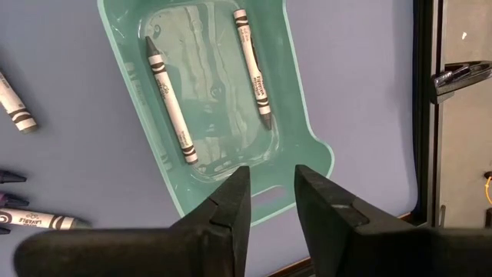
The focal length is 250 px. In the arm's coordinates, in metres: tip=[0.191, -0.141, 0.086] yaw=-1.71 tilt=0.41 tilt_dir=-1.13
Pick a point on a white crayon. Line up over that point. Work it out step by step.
White crayon: pixel (12, 104)
Where the gripper would land: (217, 145)
Error right in the picture ≈ -0.123 m
Error up in the picture ≈ 0.031 m
Picture right, in the arm's axes = (cos(yaw), sin(yaw)) = (cos(-1.71), sin(-1.71)) = (-0.139, -0.990)
Picture up, in the arm's axes = (-sin(yaw), cos(yaw)) = (0.990, -0.139)
Move = error right * picture right + error up * picture up = -0.123 * (-0.139, -0.990) + 0.031 * (0.990, -0.139) = (0.048, 0.117) m
New position = tip + move = (0.191, -0.141) + (0.048, 0.117) = (0.239, -0.024) m
Distance to move = sqrt(0.048^2 + 0.117^2) = 0.126 m
Lined up already (within 0.02 m)? 0.126 >= 0.02, so no
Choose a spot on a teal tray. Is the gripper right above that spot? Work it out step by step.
Teal tray: pixel (188, 26)
Where the gripper would land: (217, 145)
Error right in the picture ≈ -0.021 m
Error up in the picture ≈ 0.085 m
Picture right, in the arm's axes = (cos(yaw), sin(yaw)) = (cos(-1.71), sin(-1.71)) = (-0.139, -0.990)
Picture up, in the arm's axes = (-sin(yaw), cos(yaw)) = (0.990, -0.139)
Move = error right * picture right + error up * picture up = -0.021 * (-0.139, -0.990) + 0.085 * (0.990, -0.139) = (0.087, 0.009) m
New position = tip + move = (0.191, -0.141) + (0.087, 0.009) = (0.278, -0.132) m
Distance to move = sqrt(0.087^2 + 0.009^2) = 0.087 m
Lined up (within 0.02 m)? 0.087 >= 0.02, so no
